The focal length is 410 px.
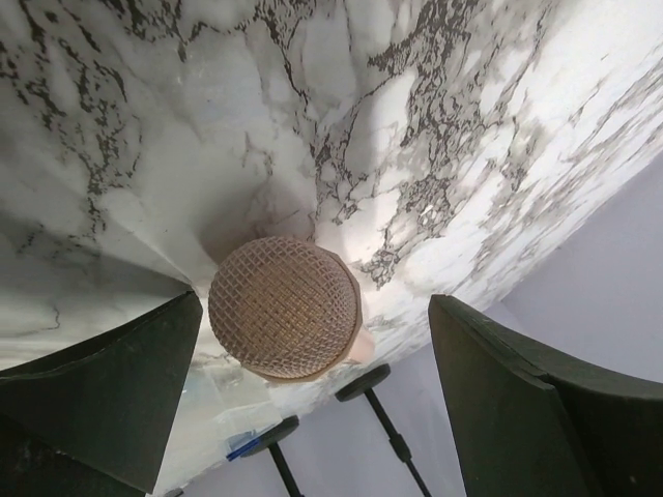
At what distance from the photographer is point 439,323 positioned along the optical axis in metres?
0.134

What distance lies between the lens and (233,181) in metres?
0.111

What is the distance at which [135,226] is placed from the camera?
10.6 cm

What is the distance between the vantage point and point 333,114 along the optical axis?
10.8cm

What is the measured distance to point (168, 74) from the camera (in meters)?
0.076

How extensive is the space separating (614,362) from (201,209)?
28.86 inches

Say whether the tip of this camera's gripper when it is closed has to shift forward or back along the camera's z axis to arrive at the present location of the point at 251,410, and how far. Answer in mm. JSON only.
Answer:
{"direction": "forward", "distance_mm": 66}

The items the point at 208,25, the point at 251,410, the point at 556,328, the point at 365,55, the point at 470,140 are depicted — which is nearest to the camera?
the point at 208,25

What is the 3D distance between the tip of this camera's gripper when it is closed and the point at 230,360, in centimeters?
11.1

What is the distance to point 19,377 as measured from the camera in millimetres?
72

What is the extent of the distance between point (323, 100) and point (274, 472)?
2.653 feet

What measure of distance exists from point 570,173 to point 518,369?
0.819 ft

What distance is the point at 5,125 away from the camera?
6.9 cm

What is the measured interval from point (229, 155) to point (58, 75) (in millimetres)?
40

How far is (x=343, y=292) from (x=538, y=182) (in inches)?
7.59

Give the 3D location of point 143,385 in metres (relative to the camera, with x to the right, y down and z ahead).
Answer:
(-0.048, 0.033, 0.102)

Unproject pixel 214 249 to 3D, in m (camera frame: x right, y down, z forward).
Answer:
(-0.039, -0.001, 0.134)

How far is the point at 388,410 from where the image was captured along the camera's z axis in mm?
798

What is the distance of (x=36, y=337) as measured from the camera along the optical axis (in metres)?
0.124

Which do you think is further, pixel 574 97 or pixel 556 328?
pixel 556 328

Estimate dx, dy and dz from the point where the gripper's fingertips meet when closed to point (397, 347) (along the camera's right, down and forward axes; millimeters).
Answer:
(99, 119, 447)

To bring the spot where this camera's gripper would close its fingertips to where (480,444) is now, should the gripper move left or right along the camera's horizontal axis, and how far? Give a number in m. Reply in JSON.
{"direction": "right", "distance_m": 0.043}

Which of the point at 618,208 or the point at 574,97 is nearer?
the point at 574,97

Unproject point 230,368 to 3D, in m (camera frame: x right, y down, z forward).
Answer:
(-0.061, 0.067, 0.238)

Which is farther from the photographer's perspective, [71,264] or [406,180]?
[406,180]

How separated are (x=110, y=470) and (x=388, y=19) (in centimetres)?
11.7

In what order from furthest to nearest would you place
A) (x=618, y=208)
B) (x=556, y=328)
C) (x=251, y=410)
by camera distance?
1. (x=556, y=328)
2. (x=618, y=208)
3. (x=251, y=410)
